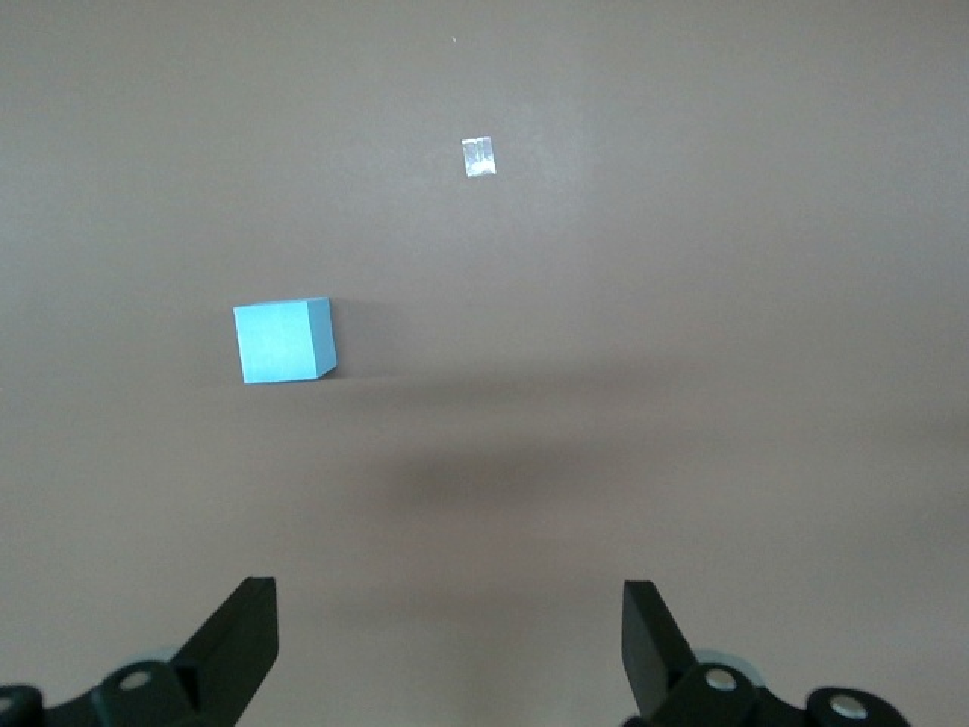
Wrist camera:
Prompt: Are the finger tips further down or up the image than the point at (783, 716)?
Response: up

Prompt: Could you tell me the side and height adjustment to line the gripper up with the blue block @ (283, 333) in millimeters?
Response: left: 152 millimeters, then up: 64 millimeters

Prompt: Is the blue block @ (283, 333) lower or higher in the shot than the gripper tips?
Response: higher

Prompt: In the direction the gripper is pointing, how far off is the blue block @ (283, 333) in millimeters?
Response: 304 millimeters

